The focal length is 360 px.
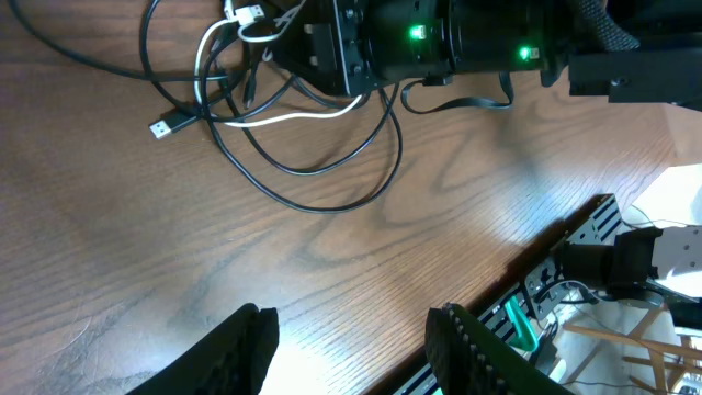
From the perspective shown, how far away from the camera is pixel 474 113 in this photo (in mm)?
488

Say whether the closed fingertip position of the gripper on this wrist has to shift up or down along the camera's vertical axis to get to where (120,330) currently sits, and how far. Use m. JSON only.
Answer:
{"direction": "down", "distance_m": 0.068}

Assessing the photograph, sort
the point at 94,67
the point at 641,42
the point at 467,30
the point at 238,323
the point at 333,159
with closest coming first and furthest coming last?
the point at 238,323, the point at 641,42, the point at 467,30, the point at 94,67, the point at 333,159

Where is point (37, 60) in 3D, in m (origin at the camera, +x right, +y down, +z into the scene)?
(-0.232, -0.101, 0.259)

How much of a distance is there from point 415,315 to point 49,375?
1.079 feet

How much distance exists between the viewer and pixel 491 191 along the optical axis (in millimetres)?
493

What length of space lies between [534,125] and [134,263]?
559mm

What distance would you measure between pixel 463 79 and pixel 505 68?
30.7cm

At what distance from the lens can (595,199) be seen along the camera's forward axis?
0.63 m

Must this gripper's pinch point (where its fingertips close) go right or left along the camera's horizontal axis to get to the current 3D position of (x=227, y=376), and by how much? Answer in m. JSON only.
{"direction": "left", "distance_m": 0.025}

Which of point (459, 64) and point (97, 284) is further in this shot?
point (97, 284)

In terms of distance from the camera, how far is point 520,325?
457mm

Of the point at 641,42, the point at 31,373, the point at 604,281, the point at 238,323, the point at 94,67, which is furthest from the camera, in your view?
the point at 604,281

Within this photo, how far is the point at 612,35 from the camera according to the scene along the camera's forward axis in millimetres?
153

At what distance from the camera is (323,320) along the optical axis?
0.35 meters

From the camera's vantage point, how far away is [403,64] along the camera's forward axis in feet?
0.73

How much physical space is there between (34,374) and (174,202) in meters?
0.15

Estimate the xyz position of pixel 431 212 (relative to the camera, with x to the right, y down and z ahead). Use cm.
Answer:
(9.5, 1.7, 43.6)

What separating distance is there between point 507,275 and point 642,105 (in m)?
0.57

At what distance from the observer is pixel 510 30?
0.18m

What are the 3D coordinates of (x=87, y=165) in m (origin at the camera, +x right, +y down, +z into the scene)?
(-0.203, -0.025, 0.269)

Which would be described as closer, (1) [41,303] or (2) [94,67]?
(1) [41,303]

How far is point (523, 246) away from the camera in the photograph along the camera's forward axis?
0.52m

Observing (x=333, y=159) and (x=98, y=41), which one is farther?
(x=333, y=159)

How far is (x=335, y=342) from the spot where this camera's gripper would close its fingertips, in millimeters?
288

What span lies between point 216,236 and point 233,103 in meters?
0.12

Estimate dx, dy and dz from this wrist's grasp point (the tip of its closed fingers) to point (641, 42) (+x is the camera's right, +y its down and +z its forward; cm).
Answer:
(12.5, -10.1, 5.7)
